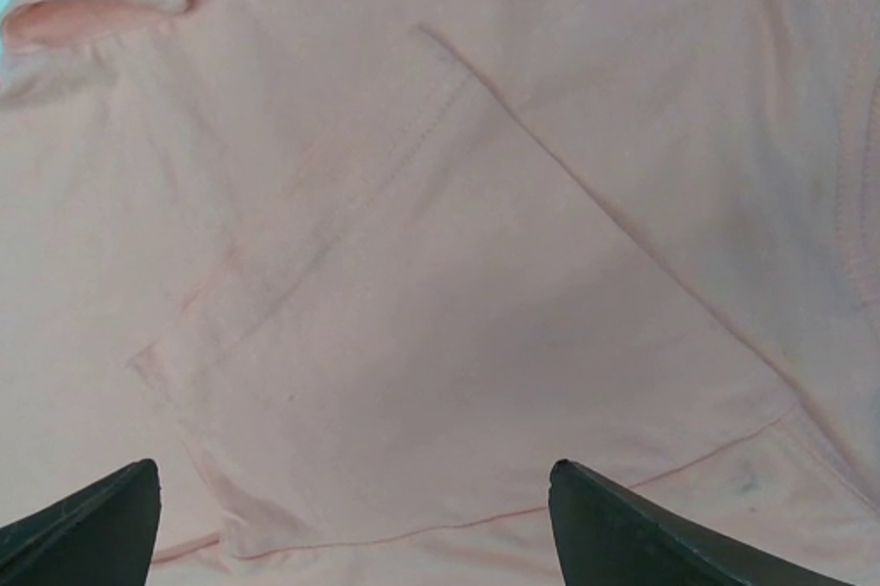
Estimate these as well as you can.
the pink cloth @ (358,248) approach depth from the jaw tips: 12.4 cm
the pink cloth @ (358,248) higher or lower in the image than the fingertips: higher
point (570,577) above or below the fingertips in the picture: below
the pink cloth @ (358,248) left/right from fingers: right: 0.1 cm
